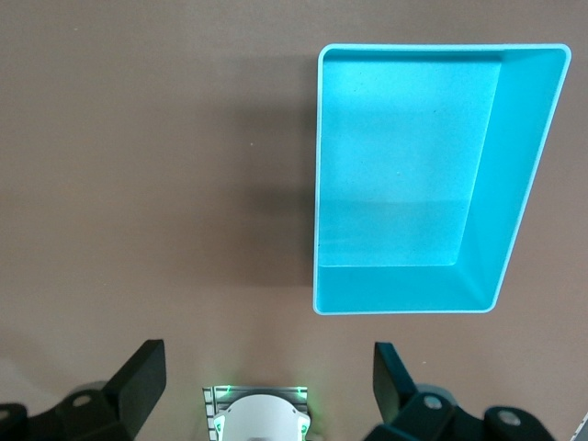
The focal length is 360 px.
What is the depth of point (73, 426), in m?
0.095
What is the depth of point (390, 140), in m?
0.469
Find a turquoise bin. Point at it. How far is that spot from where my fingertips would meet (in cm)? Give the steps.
Where the fingertips would meet: pixel (272, 351), depth ~ 16.4 cm
Turquoise bin: pixel (432, 130), depth ~ 46.3 cm
Ahead = object depth - fingertip depth = 46.3 - 16.4 = 29.9 cm
Right of the fingertips ~ 18.9 cm
Down from the fingertips ~ -17.9 cm
Straight-line distance = sqrt(ahead**2 + right**2 + down**2) = sqrt(29.9**2 + 18.9**2 + (-17.9)**2) = 39.6 cm
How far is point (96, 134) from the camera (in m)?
0.460
